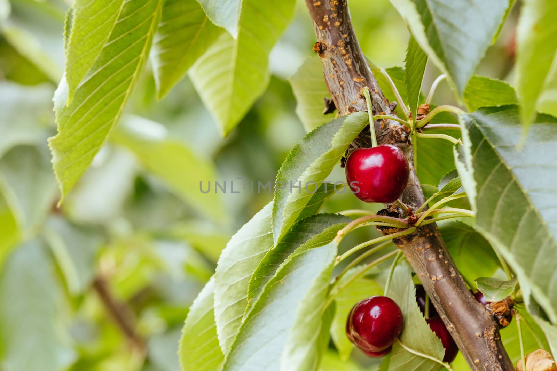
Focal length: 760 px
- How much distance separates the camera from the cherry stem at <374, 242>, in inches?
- Close to 10.4 in.
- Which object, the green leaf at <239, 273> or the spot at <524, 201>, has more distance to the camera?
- It would be the green leaf at <239, 273>.
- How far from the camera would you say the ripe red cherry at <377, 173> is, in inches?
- 9.8 in or so.
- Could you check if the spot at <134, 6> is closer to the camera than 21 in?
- yes
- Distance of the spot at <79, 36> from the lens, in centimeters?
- 25.3 cm or so.
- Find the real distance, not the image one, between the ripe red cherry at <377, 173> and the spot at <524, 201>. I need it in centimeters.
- Roughly 4.7 cm.
